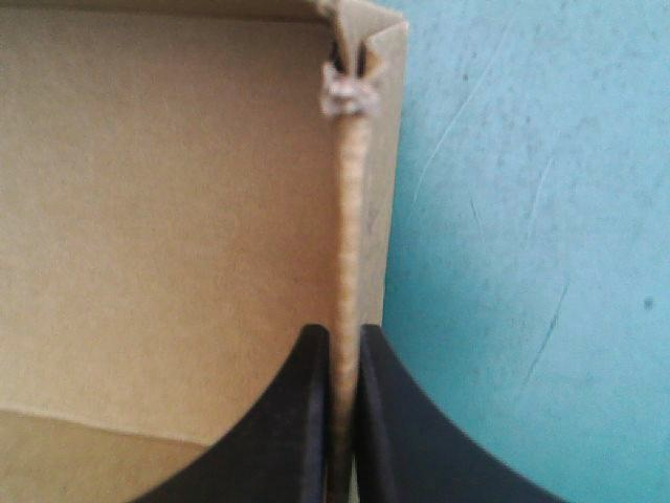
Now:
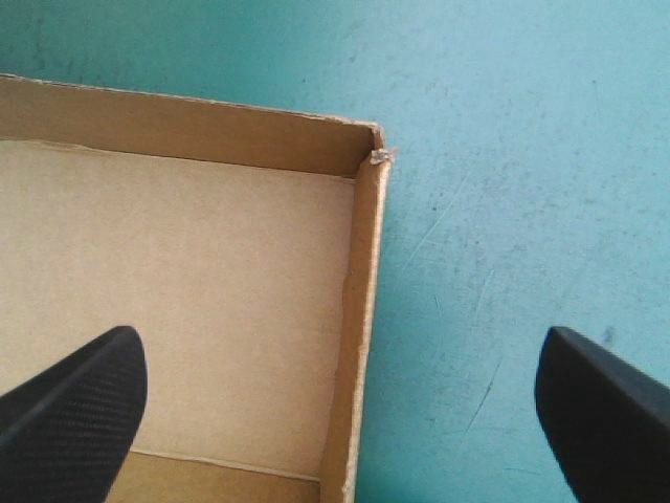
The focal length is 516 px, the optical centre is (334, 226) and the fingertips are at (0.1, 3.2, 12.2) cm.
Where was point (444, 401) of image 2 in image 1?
[491, 345]
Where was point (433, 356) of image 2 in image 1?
[474, 285]
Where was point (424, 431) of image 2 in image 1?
[466, 387]
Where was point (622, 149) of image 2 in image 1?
out of view
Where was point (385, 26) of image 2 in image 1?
out of view
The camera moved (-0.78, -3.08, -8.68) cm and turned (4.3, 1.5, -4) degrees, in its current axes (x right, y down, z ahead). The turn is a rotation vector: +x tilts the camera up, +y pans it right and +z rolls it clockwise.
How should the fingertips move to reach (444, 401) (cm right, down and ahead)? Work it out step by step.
Same point in image 1: (491, 345)
Lens distortion: small
Corrected for the turn = (491, 345) rotated by (-4.3, -1.5, 4) degrees = (469, 396)
Parallax in x = 469 - 444 = 25 px
Pixels from centre = 469 - 334 = 135 px
Depth = (focal length · move right - pixels from centre · move ahead) / parallax = (516 · (-0.78) - 135 · (-8.68)) / 25 = (-402.48 - (-1171.8)) / 25 = 769.32 / 25 = 30.8 cm
Right of the camera = (x - centre x) · depth / focal length = (444 - 334) · 30.8 / 516 = 6.6 cm
Down from the camera = (y - centre y) · depth / focal length = (401 - 226) · 30.8 / 516 = 10.4 cm
From the fingertips = (right, down, depth) - fingertips = (6.6, 10.4, 30.8) - (0.1, 3.2, 12.2) = (6.5, 7.2, 18.6) cm
Between the fingers? no
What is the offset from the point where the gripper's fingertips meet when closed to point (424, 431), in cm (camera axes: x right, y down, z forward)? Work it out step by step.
Same point in image 1: (466, 387)
Lens distortion: small
Corrected for the turn = (466, 387) rotated by (-4.3, -1.5, 4) degrees = (442, 438)
Parallax in x = 442 - 424 = 18 px
Pixels from centre = 442 - 334 = 108 px
Depth = (focal length · move right - pixels from centre · move ahead) / parallax = (516 · (-0.78) - 108 · (-8.68)) / 18 = (-402.48 - (-937.44)) / 18 = 534.96 / 18 = 29.7 cm
Right of the camera = (x - centre x) · depth / focal length = (424 - 334) · 29.7 / 516 = 5.2 cm
Down from the camera = (y - centre y) · depth / focal length = (431 - 226) · 29.7 / 516 = 11.8 cm
From the fingertips = (right, down, depth) - fingertips = (5.2, 11.8, 29.7) - (0.1, 3.2, 12.2) = (5.1, 8.6, 17.5) cm
Between the fingers? no
